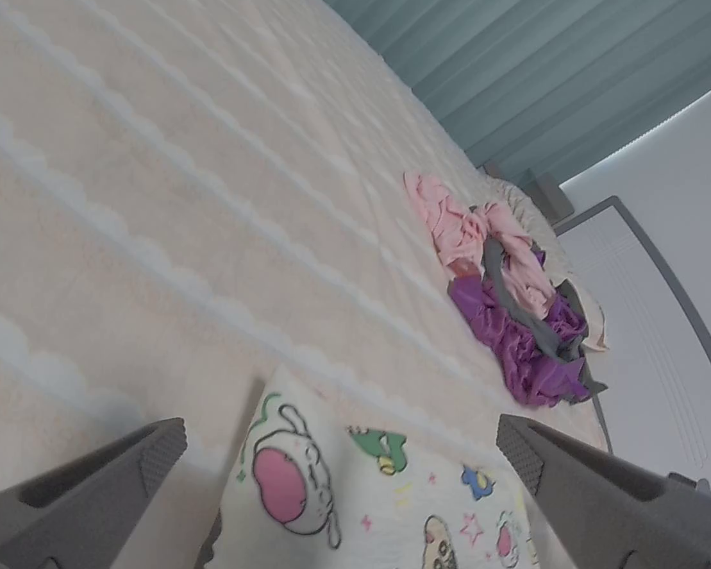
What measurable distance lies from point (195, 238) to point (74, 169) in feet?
0.258

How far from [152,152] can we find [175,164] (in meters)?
0.017

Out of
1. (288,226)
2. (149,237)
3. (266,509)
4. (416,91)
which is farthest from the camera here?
(416,91)

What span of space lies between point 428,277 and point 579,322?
346 millimetres

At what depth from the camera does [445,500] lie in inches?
7.65

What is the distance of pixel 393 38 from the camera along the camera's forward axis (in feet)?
3.819

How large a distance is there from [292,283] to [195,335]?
0.270 ft

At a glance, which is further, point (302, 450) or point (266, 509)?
point (302, 450)

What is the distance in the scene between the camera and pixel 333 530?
0.118m

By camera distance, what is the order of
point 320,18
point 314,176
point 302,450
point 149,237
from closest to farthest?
point 302,450, point 149,237, point 314,176, point 320,18

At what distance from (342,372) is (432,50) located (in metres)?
1.454

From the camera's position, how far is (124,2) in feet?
0.661

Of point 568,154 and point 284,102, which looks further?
point 568,154

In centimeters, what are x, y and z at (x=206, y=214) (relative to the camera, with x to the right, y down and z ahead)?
(-9.4, -4.3, 19.4)

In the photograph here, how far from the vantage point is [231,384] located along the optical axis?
0.161 metres

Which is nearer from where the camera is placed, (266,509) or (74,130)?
(266,509)

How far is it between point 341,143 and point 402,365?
0.266 meters

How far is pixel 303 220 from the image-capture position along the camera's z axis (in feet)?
0.866

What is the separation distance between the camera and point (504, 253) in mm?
536

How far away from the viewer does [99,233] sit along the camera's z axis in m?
0.137

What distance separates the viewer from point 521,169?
1.608 m

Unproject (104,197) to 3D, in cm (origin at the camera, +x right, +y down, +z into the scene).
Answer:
(-13.3, -4.5, 14.6)

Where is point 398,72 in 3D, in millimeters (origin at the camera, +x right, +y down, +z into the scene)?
(194, -913, 1271)
